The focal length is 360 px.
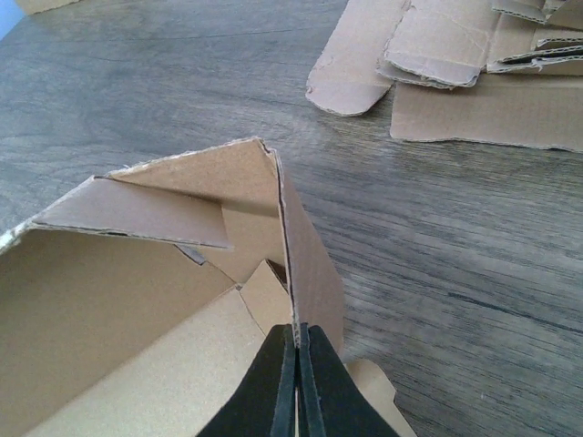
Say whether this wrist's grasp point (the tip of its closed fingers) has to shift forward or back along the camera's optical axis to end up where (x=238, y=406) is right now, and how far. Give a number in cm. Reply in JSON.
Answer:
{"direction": "back", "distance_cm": 4.0}

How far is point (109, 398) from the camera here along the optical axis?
0.184 meters

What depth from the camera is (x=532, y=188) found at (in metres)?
0.169

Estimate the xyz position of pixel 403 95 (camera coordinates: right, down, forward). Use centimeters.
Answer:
(6.8, -7.4, 21.2)

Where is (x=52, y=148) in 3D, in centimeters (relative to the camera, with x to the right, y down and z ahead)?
(-22.7, -6.7, 33.7)

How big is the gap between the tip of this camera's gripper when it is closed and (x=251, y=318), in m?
0.082

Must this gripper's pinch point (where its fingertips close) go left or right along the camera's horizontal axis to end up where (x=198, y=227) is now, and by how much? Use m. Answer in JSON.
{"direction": "left", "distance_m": 0.032}

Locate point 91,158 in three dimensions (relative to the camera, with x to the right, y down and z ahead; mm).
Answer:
(-172, -52, 306)

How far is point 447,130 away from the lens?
179mm

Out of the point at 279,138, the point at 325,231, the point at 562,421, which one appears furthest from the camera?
the point at 279,138

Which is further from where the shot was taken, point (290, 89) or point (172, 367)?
point (290, 89)

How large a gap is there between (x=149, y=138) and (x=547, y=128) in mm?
268

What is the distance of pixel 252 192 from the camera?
0.376 feet

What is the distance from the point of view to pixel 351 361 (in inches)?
6.18

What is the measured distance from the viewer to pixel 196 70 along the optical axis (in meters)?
0.316

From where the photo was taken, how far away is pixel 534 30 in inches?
7.76

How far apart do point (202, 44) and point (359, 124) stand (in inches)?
7.85

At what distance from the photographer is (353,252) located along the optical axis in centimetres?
18.4

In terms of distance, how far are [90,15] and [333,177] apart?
46.0 cm

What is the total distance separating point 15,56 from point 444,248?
23.71 inches

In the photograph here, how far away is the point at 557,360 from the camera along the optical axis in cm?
13.5

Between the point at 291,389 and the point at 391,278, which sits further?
the point at 391,278

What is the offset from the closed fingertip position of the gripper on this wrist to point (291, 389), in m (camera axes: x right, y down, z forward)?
(-0.001, -0.004, -0.031)

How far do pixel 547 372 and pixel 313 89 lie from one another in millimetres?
193

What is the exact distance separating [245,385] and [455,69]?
0.649 feet

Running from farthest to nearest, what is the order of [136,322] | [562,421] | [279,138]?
[279,138]
[136,322]
[562,421]

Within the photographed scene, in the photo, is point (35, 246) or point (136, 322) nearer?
point (35, 246)
